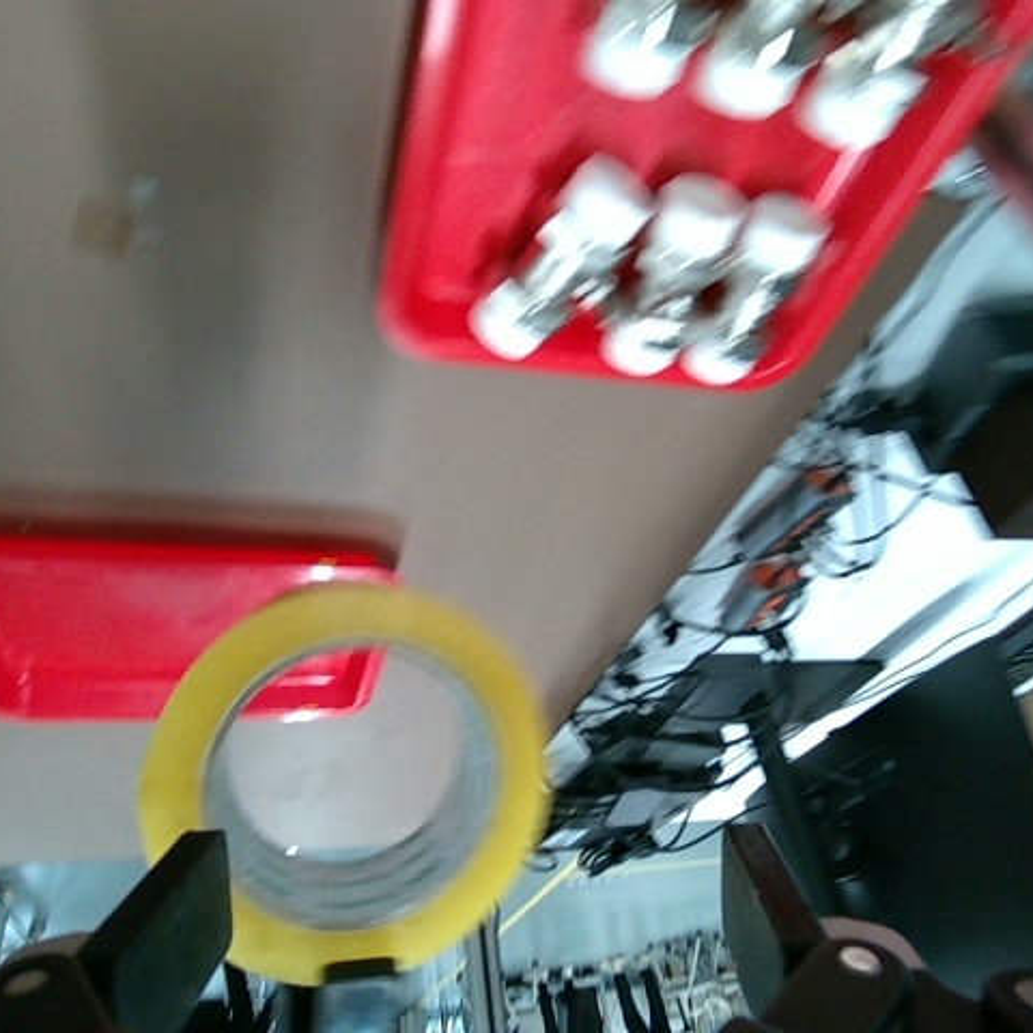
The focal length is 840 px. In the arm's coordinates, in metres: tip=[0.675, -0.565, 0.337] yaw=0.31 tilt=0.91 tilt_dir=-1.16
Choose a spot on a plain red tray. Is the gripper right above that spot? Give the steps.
Plain red tray: at (504, 117)
Going straight down, the gripper lands at: (390, 4)
Gap right in the image ~ 0.046 m
Gap up in the image ~ -0.053 m
Image right, in the arm's axes = (cos(yaw), sin(yaw)) = (cos(0.31), sin(0.31)) = (0.952, 0.305)
Image up, in the arm's axes = (-sin(yaw), cos(yaw)) = (-0.305, 0.952)
Move = gap right * image right + gap up * image up = 0.046 * (0.952, 0.305) + (-0.053) * (-0.305, 0.952) = (0.060, -0.036) m
Goal = tip + move = (0.675, -0.565) + (0.060, -0.036) = (0.735, -0.601) m
Length of the move = sqrt(0.060**2 + (-0.036)**2) = 0.070 m
Lined up (within 0.02 m)? 0.070 >= 0.02, so no
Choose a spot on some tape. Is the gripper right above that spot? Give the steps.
Tape: at (403, 902)
Going straight down, the gripper lands at: (390, 4)
Gap right in the image ~ -0.034 m
Gap up in the image ~ -0.143 m
Image right, in the arm's axes = (cos(yaw), sin(yaw)) = (cos(0.31), sin(0.31)) = (0.952, 0.305)
Image up, in the arm's axes = (-sin(yaw), cos(yaw)) = (-0.305, 0.952)
Move = gap right * image right + gap up * image up = -0.034 * (0.952, 0.305) + (-0.143) * (-0.305, 0.952) = (0.011, -0.147) m
Goal = tip + move = (0.675, -0.565) + (0.011, -0.147) = (0.686, -0.712) m
Length of the move = sqrt(0.011**2 + (-0.147)**2) = 0.147 m
Lined up (within 0.02 m)? 0.147 >= 0.02, so no
